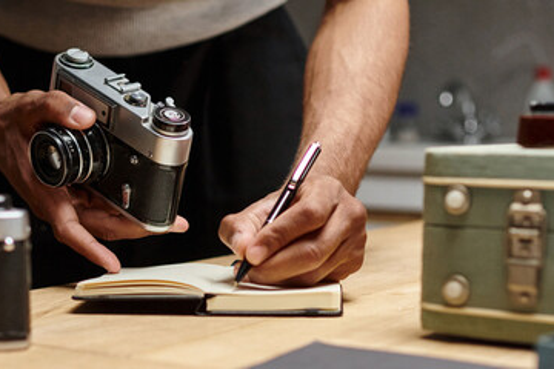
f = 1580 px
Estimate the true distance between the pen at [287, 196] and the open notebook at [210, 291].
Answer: about 4.2 inches
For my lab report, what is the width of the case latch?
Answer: about 0.9 inches
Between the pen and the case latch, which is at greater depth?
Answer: the pen
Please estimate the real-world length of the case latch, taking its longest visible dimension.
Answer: about 2.7 inches
